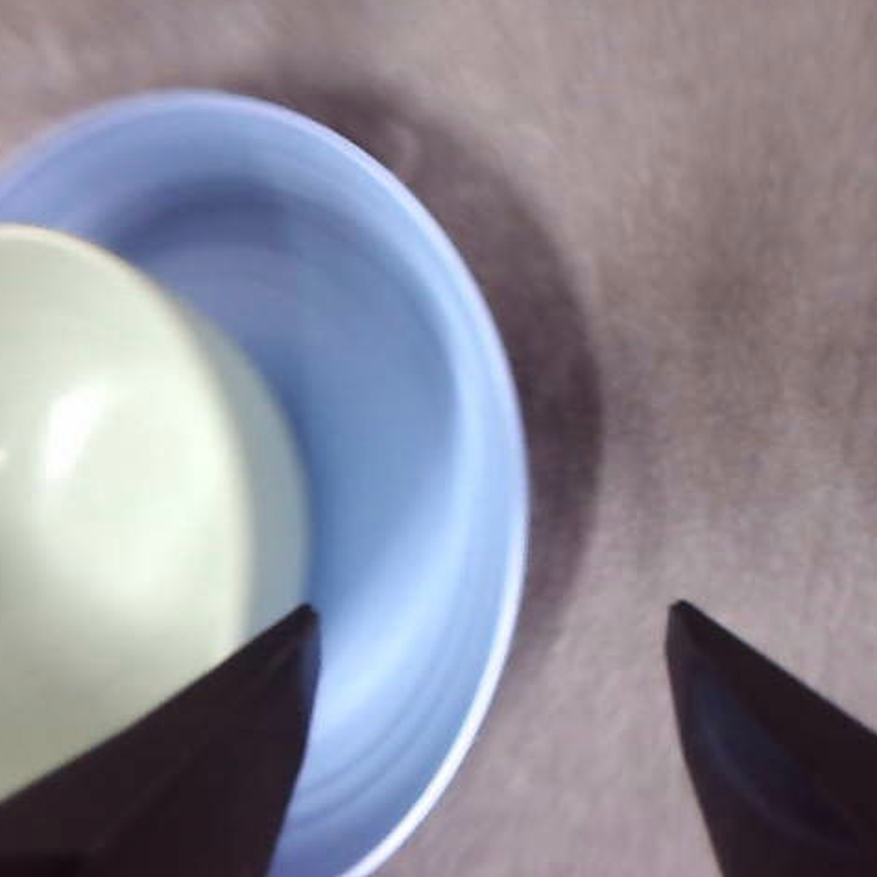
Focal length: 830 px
How far am I from the bowl located at (98, 499), measured at the fingertips, in inches? Leave out the unit.
=> 6.4
Do you know how far the fingertips are from the blue plate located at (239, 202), in inches? Leave out the unit.
=> 6.0
